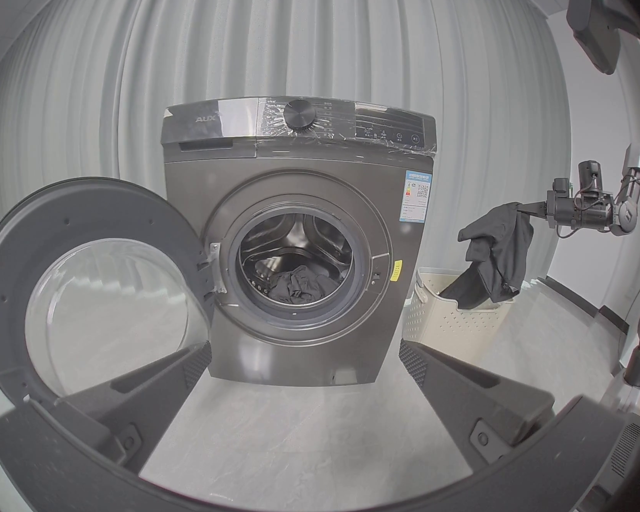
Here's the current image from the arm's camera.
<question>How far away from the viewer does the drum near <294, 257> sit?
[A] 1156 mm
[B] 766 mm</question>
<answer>[B] 766 mm</answer>
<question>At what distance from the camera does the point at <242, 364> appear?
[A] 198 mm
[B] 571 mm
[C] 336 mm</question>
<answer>[B] 571 mm</answer>
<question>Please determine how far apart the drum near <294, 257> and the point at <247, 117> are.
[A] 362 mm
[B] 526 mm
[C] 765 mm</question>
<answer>[B] 526 mm</answer>
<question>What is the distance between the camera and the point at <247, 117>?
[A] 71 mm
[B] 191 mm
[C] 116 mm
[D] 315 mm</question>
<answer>[D] 315 mm</answer>
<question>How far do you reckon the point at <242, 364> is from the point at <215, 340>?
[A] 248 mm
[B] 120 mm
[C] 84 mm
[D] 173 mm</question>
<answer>[B] 120 mm</answer>
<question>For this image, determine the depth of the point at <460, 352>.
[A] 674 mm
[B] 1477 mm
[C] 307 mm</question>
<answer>[A] 674 mm</answer>
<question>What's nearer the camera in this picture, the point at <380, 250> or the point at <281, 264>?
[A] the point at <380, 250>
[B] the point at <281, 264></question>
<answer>[A] the point at <380, 250></answer>
